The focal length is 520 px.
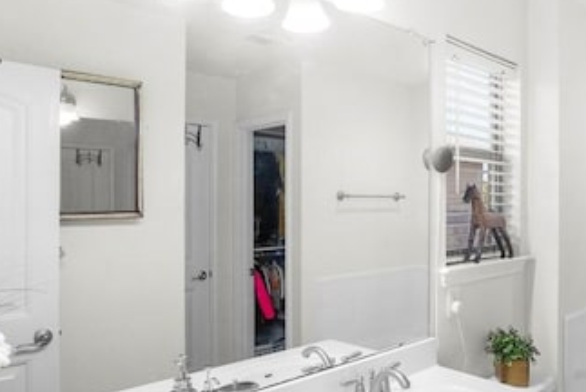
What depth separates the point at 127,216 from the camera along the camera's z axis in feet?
4.11

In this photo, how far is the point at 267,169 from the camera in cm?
149

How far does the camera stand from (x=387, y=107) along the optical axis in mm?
1782

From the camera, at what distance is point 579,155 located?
7.61 ft

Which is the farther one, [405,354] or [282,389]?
[405,354]

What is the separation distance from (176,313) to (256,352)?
0.27 m

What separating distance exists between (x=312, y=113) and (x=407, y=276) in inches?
26.7

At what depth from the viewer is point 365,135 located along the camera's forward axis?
1727mm

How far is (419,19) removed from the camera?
1824mm

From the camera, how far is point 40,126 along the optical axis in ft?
3.76

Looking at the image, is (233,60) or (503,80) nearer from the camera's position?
(233,60)

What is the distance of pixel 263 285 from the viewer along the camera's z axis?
1486 millimetres

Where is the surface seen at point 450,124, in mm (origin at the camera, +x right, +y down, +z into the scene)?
(621, -281, 1968)

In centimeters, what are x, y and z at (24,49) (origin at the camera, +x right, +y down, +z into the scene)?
(-50, -28, 113)

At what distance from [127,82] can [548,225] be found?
1.81m

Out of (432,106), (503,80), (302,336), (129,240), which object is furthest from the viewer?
(503,80)

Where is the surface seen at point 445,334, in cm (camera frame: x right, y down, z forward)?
(59, 54, 193)

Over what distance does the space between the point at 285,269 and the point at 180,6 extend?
2.42ft

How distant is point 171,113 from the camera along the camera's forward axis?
1.32m

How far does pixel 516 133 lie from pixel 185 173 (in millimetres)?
1565

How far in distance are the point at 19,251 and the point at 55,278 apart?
0.08m

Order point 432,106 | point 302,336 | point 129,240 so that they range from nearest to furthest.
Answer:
point 129,240, point 302,336, point 432,106

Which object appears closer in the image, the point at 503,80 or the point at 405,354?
the point at 405,354
